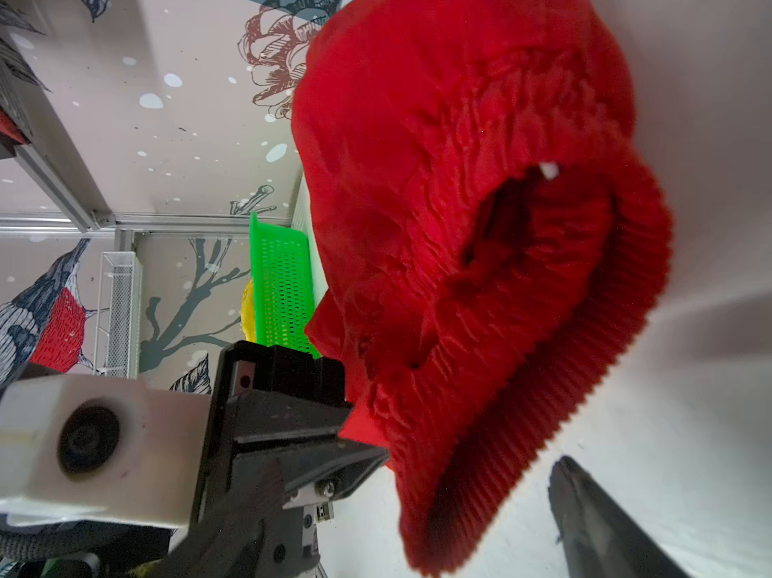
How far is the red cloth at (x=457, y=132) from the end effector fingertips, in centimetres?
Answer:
9.1cm.
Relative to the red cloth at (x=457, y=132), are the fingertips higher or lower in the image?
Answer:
Lower.
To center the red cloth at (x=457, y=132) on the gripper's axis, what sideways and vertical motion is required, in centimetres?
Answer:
1.3cm to the right and 7.8cm up.
